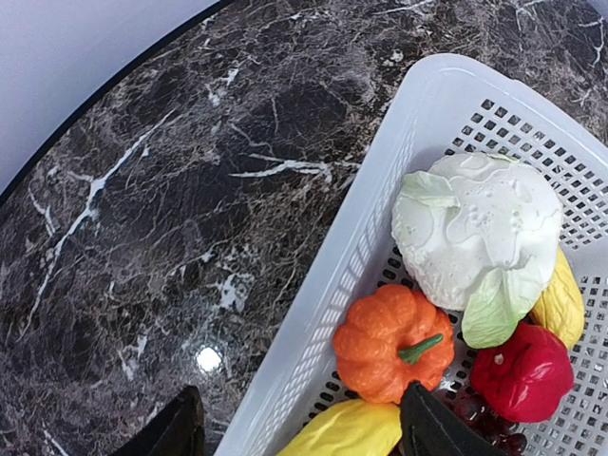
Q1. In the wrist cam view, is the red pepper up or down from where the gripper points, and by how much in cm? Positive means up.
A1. -6

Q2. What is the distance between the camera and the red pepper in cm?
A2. 16

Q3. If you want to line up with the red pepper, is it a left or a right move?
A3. right

